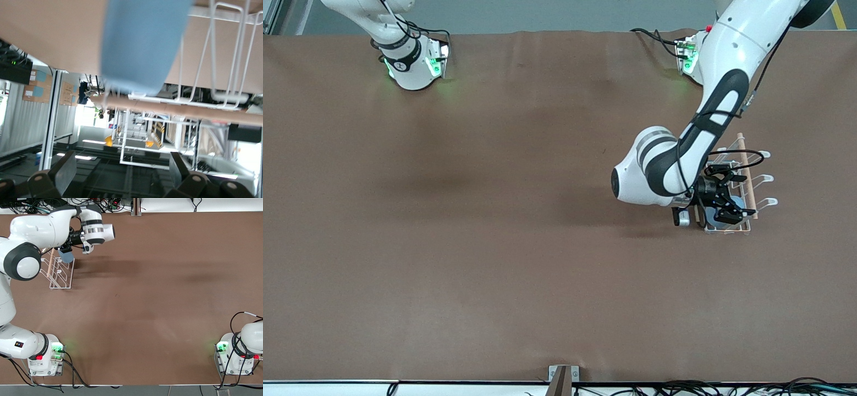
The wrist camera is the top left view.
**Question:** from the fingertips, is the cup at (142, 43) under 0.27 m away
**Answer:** Yep

